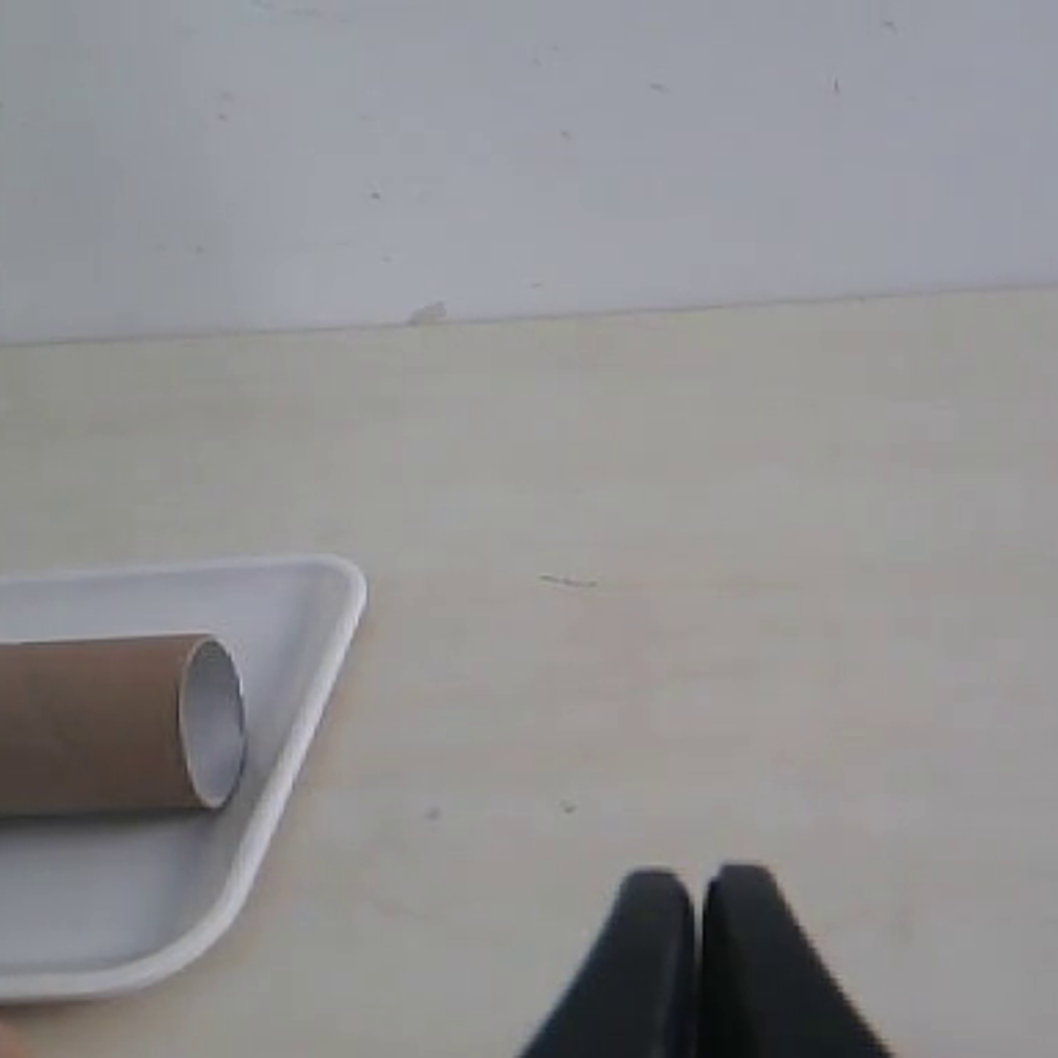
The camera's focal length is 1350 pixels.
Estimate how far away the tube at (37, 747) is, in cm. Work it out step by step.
True span ≈ 5.0 cm
Edge pixels: (33, 643), (41, 820)
Span in the image = √((41 − 33)² + (820 − 643)²) = 177 px
Depth = focal length × true span ÷ span in the image = 1350 × 5.0 ÷ 177 = 38.1 cm
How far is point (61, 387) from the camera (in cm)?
68.4
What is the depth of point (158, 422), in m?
0.637
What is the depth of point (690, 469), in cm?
54.4
